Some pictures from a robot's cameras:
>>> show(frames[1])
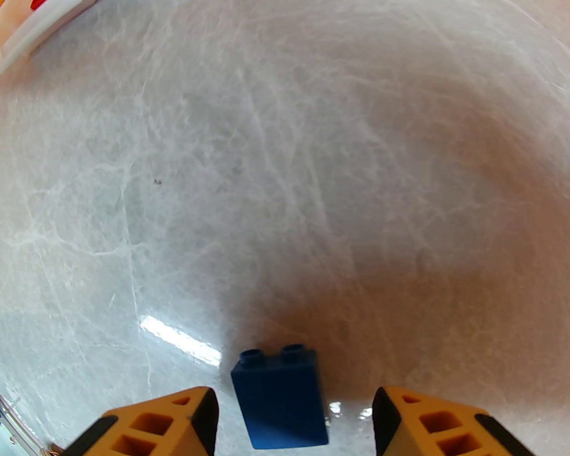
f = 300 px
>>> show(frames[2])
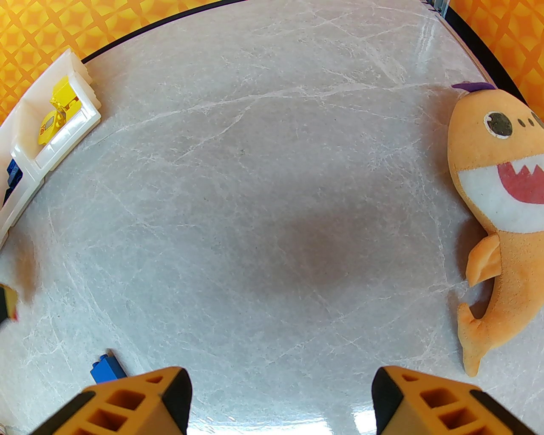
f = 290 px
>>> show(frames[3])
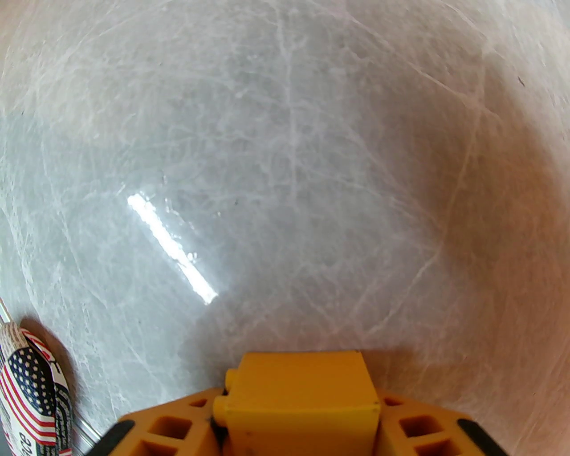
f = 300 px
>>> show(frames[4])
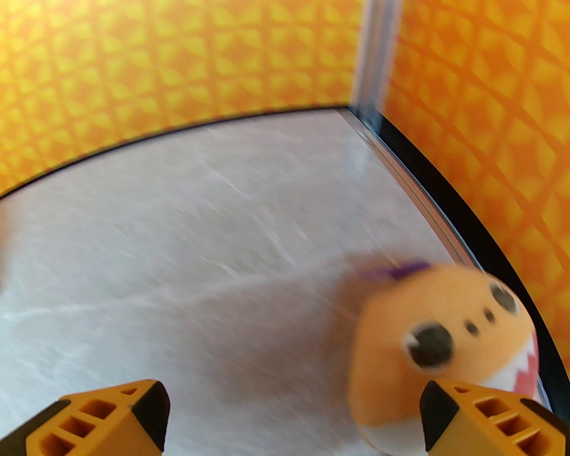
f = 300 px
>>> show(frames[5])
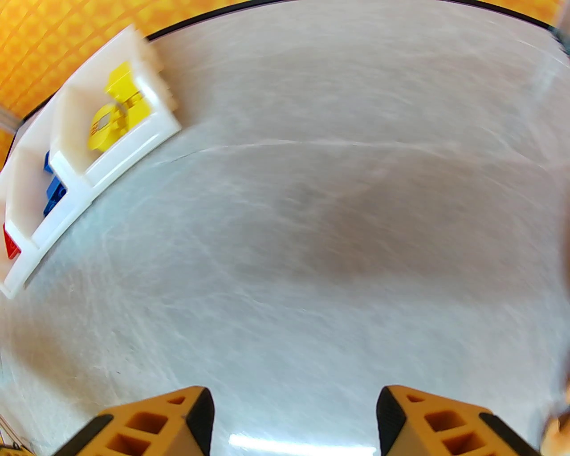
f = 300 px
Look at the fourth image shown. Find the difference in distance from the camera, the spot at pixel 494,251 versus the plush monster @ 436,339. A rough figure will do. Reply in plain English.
That's about 15 cm.
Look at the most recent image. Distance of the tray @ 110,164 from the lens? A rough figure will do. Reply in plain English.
Roughly 23 cm from the viewpoint.
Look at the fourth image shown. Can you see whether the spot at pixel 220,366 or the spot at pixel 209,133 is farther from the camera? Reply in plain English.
The spot at pixel 209,133 is further.
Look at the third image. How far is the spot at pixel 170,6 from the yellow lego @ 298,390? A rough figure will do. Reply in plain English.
They're about 14 cm apart.
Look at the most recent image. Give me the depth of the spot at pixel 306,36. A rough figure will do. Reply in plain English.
26 cm, roughly.
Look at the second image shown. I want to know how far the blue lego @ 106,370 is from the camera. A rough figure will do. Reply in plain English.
I'd say 20 cm.
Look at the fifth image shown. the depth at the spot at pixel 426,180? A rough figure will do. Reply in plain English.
Roughly 21 cm.
